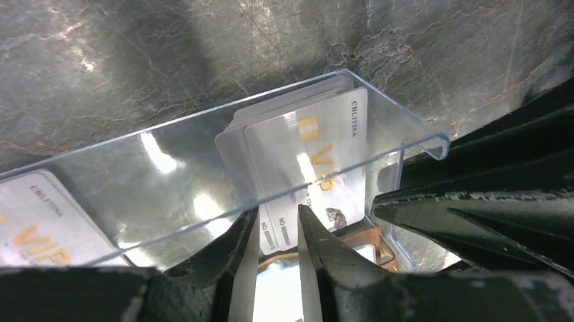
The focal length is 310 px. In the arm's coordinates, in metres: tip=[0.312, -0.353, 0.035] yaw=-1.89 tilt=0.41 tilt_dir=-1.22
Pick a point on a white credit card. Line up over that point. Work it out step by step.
White credit card: pixel (36, 230)
Going straight down, the gripper lands at: (274, 202)
Offset right in the picture: about -0.107 m
Offset up in the picture: about 0.001 m
Picture right, in the arm's axes = (cos(yaw), sin(yaw)) = (cos(-1.89), sin(-1.89)) = (-0.314, -0.949)
Picture up, in the arm's axes = (-sin(yaw), cos(yaw)) = (0.949, -0.314)
Move = offset right * picture right + offset up * picture up = -0.107 * (-0.314, -0.949) + 0.001 * (0.949, -0.314) = (0.035, 0.101) m
Goal = tip + move = (0.312, -0.353) + (0.035, 0.101) = (0.347, -0.252) m
Distance to move = sqrt(0.035^2 + 0.101^2) = 0.107 m
Lined up already (within 0.02 m)? 0.107 >= 0.02, so no
